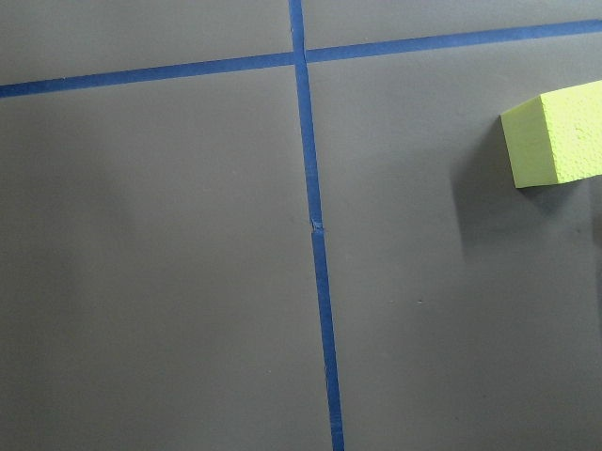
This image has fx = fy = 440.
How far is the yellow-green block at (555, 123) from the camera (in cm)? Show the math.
Real size ≈ 5.9 cm
Opposite edges: (549, 92), (568, 181)
Apparent size = √((568 − 549)² + (181 − 92)²) = 91 px
Distance from the camera = focal length × real size / apparent size = 440 × 5.9 / 91 = 28.5 cm
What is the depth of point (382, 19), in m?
0.337
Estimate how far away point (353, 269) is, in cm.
35.0
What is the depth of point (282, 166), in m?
0.345
